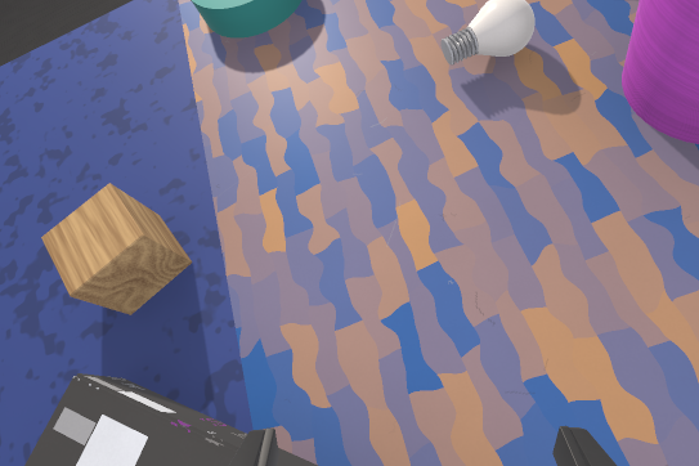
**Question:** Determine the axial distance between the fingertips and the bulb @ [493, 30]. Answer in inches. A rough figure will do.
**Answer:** 5 inches.

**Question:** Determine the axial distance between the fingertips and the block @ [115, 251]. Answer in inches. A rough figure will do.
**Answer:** 2 inches.

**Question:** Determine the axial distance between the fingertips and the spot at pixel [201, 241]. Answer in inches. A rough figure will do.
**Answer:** 3 inches.

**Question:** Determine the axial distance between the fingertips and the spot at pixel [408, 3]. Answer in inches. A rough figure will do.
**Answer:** 7 inches.

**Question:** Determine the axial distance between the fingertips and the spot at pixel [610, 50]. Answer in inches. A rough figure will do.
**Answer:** 5 inches.

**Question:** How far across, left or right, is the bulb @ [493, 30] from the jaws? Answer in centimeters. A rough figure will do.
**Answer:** 4 centimeters to the right.

